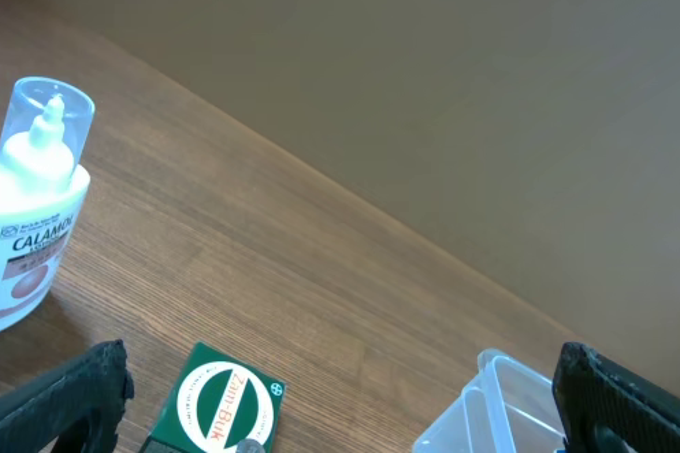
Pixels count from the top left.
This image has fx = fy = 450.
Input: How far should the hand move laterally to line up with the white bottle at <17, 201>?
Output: About 13.8 cm left.
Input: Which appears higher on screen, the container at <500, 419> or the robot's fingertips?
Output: The robot's fingertips are higher in the shot.
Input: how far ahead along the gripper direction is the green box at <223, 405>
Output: It's 9.6 cm.
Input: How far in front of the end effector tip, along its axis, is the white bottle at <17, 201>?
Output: About 9.7 cm, forward only.
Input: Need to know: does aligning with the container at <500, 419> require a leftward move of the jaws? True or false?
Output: false
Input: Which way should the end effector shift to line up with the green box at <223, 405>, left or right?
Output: Looks like left.
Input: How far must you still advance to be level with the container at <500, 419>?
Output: 9.6 cm from the fingertips.
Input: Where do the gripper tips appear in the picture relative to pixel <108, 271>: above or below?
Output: The gripper tips appear below pixel <108, 271> in the picture.
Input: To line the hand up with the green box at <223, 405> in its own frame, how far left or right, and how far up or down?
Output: Move the gripper 6.5 cm left and 12.9 cm down.
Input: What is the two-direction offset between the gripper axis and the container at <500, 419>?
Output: To line the gripper up with the container at <500, 419> in its own frame, it should move 8.6 cm right and 13.9 cm down.
